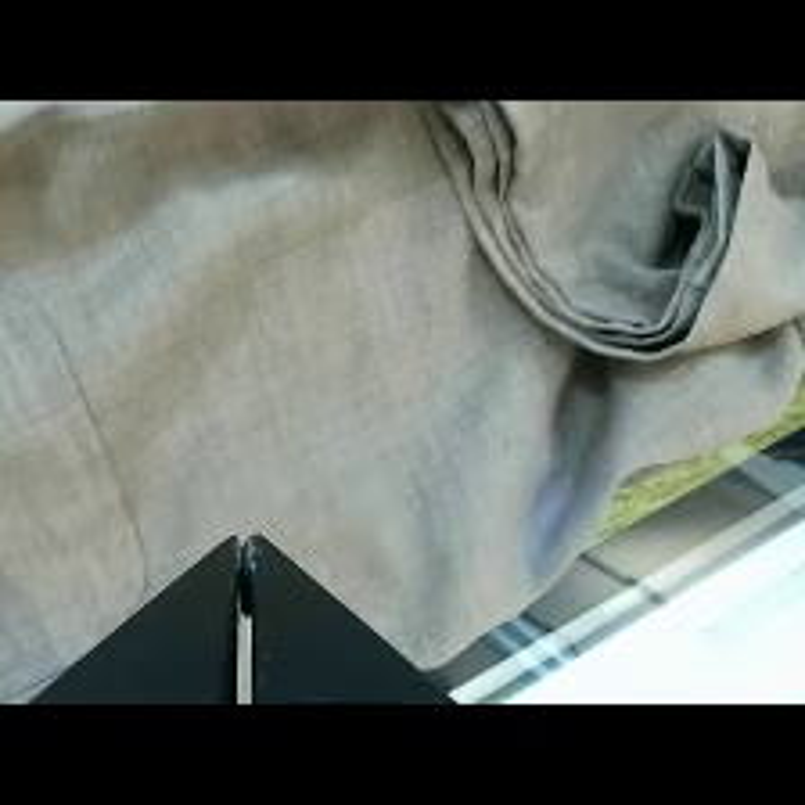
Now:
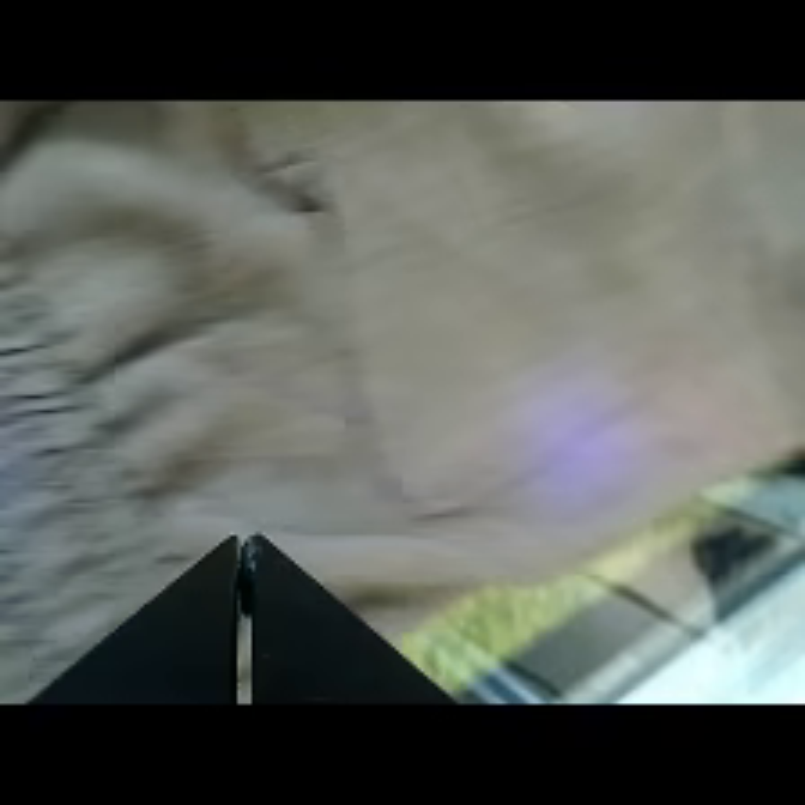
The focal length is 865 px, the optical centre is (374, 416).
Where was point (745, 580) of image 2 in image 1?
[764, 516]
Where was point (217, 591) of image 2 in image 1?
on the gripper
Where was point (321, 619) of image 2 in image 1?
on the gripper
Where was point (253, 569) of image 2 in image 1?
on the gripper
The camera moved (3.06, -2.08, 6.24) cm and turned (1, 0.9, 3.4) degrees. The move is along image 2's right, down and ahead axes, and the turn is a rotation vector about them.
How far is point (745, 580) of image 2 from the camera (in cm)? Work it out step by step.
Match in image 1: (764, 516)
Lens distortion: small
Without the rotation = (764, 516) rotated by (-1, -0.9, -3.4) degrees = (754, 508)
Parallax in y = 508 - 580 = -72 px
Pixels from centre = 508 - 416 = 92 px
Depth = (focal length * move down - pixels from centre * move ahead) / parallax = (865 * (-2.08) - 92 * 6.24) / (-72) = (-1799.2 - 574.08) / (-72) = -2373.28 / (-72) = 33.0 cm
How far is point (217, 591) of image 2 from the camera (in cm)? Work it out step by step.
Match in image 1: it moves with the camera, so can't triangulate
Depth by eye: about 13.3 cm
